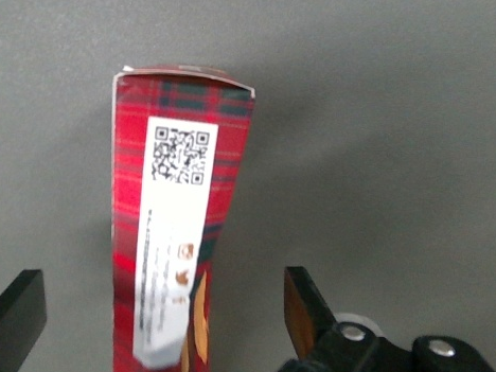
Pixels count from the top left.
[request] To aim at the box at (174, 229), where should the TCP go, across and up or down, in centimeters? Round it.
[reply] 1 cm to the right and 4 cm up.
